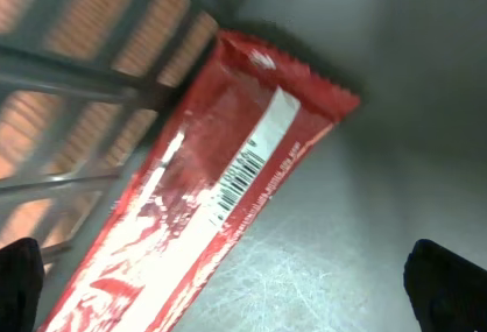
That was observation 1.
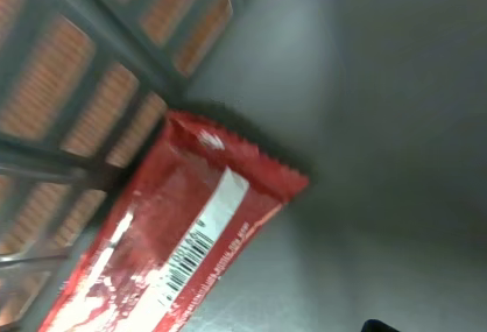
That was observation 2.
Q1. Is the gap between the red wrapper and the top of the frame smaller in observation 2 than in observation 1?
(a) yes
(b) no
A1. b

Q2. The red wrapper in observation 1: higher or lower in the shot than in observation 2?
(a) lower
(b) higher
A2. b

